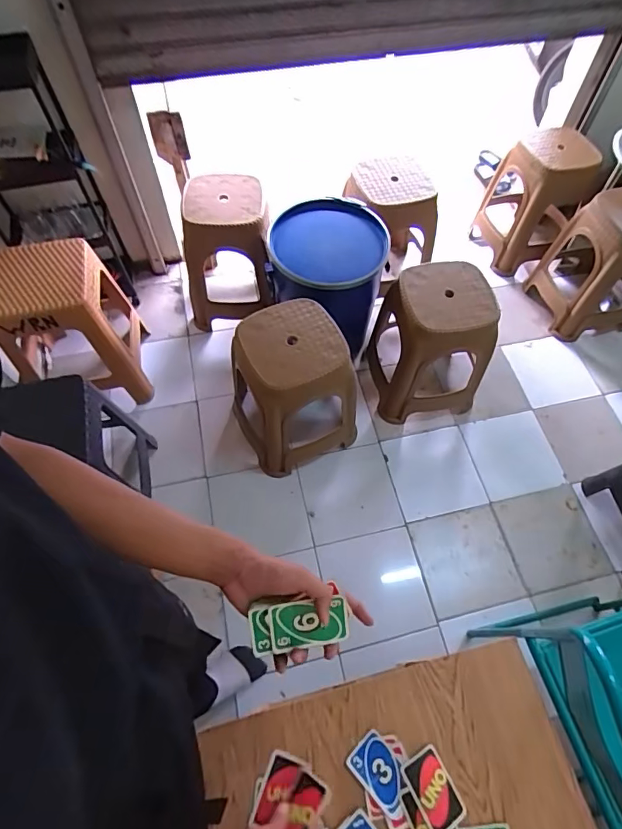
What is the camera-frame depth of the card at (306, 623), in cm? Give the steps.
Opposite edges: (270, 631), (349, 617)
Physical size across the line of sight ≈ 8.7 cm
Size in the image = √((349 − 270)² + (631 − 617)²) = 80 px
Focal length ≈ 460 px
Depth = focal length × physical size ÷ size in the image = 460 × 8.7 ÷ 80 = 50.0 cm
